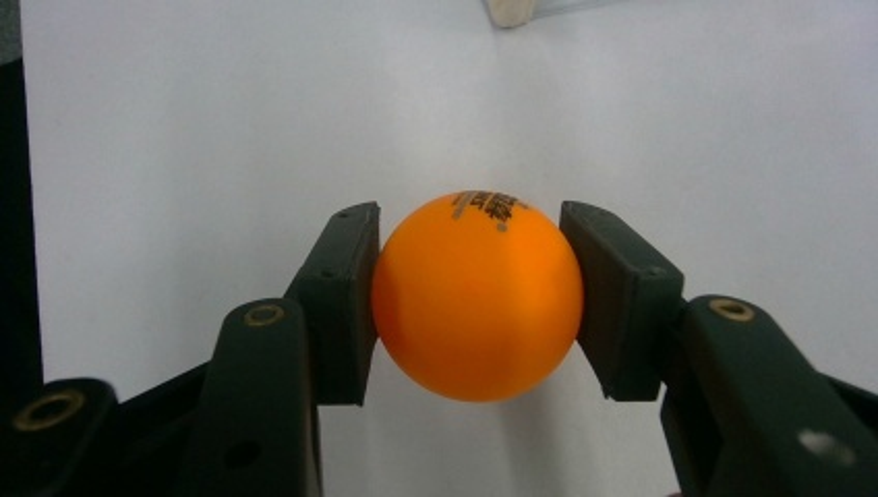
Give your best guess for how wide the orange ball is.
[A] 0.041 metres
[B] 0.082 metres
A
